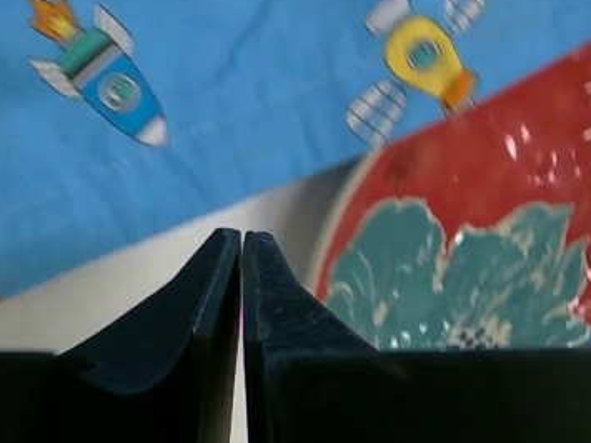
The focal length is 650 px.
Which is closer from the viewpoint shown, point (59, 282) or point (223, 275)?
point (223, 275)

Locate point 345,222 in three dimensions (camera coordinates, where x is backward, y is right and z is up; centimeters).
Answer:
(-23.8, 1.8, 0.0)

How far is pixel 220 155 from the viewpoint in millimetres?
225

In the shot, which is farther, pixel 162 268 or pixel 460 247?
pixel 460 247

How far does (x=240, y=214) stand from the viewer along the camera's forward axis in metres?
0.239

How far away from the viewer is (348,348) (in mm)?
83

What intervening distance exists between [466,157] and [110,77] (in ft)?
0.476

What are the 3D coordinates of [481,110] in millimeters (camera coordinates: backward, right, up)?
(-261, 74, 44)

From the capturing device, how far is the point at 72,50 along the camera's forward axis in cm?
18.9

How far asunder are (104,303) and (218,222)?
4.9 centimetres

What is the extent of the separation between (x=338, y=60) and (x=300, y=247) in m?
0.073

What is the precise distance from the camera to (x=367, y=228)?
0.248 m

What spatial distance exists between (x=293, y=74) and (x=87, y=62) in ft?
0.233

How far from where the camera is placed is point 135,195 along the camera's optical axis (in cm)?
21.6

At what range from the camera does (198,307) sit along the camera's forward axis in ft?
0.322

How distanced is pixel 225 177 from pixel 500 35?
0.409 feet

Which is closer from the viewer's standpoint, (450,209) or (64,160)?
(64,160)

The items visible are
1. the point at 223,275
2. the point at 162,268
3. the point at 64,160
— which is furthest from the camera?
the point at 162,268

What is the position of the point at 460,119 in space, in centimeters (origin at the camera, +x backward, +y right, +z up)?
(-25.6, 6.4, 4.0)

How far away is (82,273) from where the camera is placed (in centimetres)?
21.9

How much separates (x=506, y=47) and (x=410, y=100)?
5.4cm

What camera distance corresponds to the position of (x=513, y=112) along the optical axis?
0.269 m

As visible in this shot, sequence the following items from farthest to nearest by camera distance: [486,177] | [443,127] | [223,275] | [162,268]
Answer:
1. [486,177]
2. [443,127]
3. [162,268]
4. [223,275]
